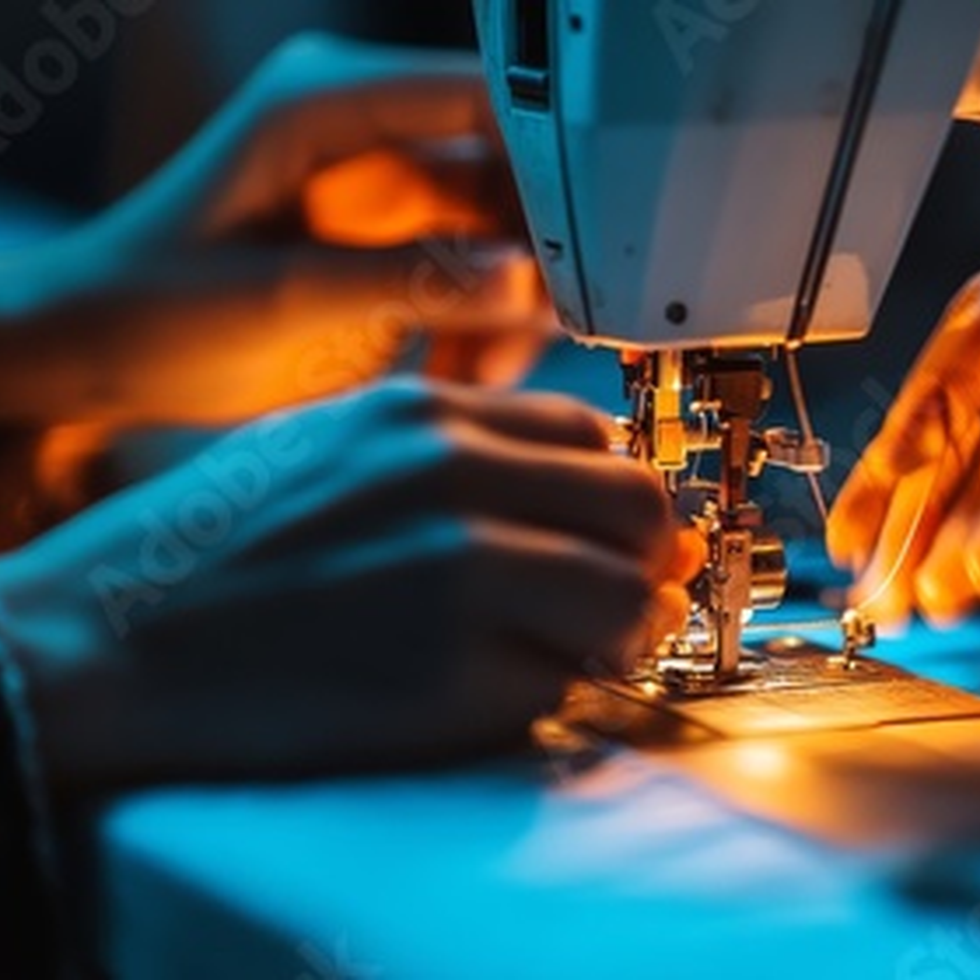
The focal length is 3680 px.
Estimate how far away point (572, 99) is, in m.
0.781
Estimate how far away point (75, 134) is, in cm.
114.8
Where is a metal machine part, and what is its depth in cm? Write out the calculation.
Position in the image: (719, 505)
Edge pixels: (701, 351), (729, 680)
Span in pixels = √((729 − 701)² + (680 − 351)²) = 330 px
Actual span ≈ 7.5 cm
Depth = focal length × actual span ÷ span in pixels = 3680 × 7.5 ÷ 330 = 83.6 cm
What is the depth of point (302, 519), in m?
0.800
